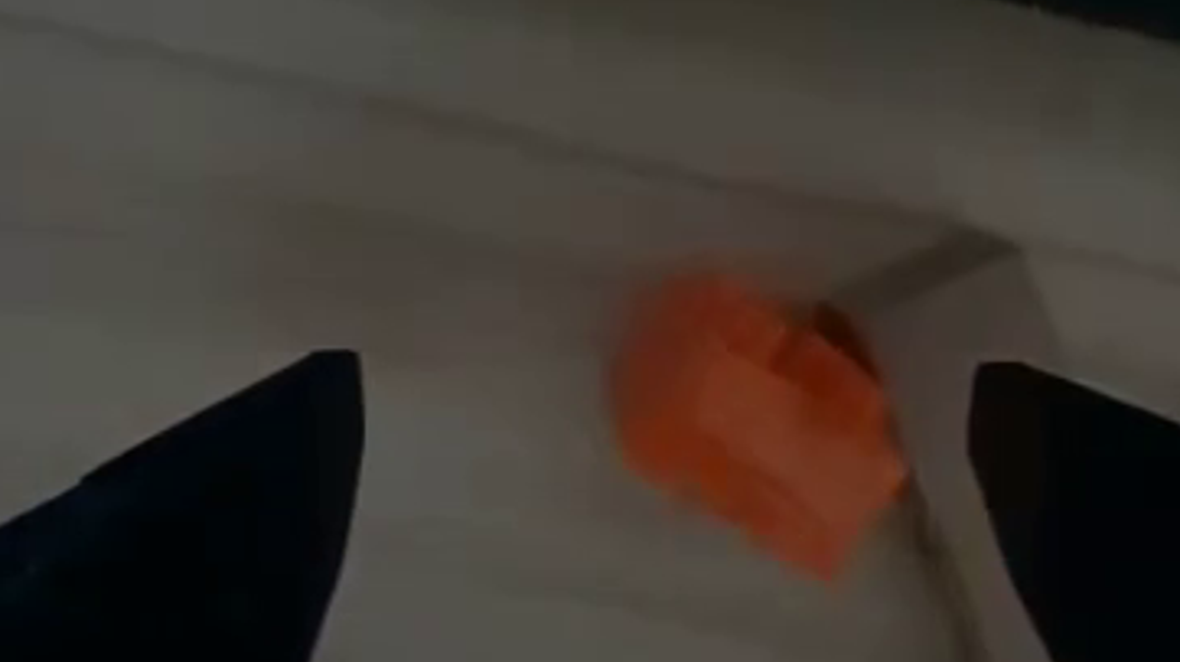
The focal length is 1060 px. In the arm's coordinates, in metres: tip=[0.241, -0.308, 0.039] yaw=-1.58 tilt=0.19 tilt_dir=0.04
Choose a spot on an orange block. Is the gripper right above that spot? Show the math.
Orange block: pixel (748, 402)
Going straight down, the gripper lands at: (659, 307)
Gap right in the image: about 0.010 m
Gap up in the image: about -0.008 m
Image right, in the arm's axes = (cos(yaw), sin(yaw)) = (cos(-1.58), sin(-1.58)) = (-0.009, -1.000)
Image up, in the arm's axes = (-sin(yaw), cos(yaw)) = (1.000, -0.009)
Move = gap right * image right + gap up * image up = 0.010 * (-0.009, -1.000) + (-0.008) * (1.000, -0.009) = (-0.008, -0.010) m
Goal = tip + move = (0.241, -0.308) + (-0.008, -0.010) = (0.233, -0.318) m
Distance to move = sqrt((-0.008)^2 + (-0.010)^2) = 0.013 m
Lined up (within 0.02 m)? 0.013 < 0.02, so yes
